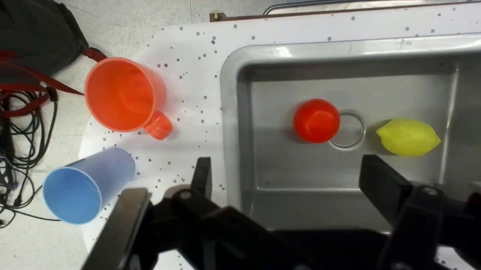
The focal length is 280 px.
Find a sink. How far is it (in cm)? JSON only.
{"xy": [231, 112], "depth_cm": 24.7}
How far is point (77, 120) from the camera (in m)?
0.878
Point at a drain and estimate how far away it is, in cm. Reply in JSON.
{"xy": [350, 130], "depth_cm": 29.4}
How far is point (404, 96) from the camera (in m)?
0.280
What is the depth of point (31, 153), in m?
0.921
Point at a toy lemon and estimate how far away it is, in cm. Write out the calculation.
Location: (409, 137)
Edges: (395, 119), (420, 155)
Apparent span = √((420 - 395)² + (155 - 119)²) = 44 px
Actual span ≈ 4.1 cm
Depth = focal length × actual span / apparent span = 280 × 4.1 / 44 = 26.1 cm
